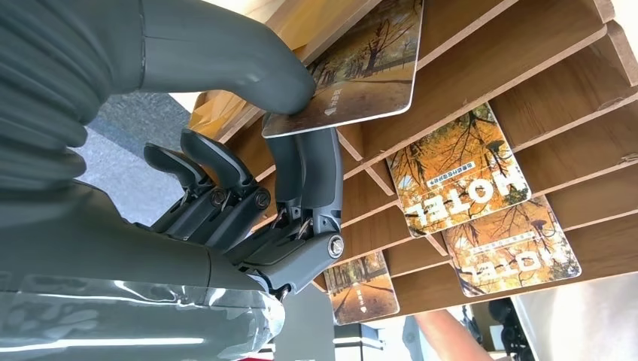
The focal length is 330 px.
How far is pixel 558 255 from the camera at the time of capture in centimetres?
17.4

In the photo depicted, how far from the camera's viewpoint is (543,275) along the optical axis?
179 mm
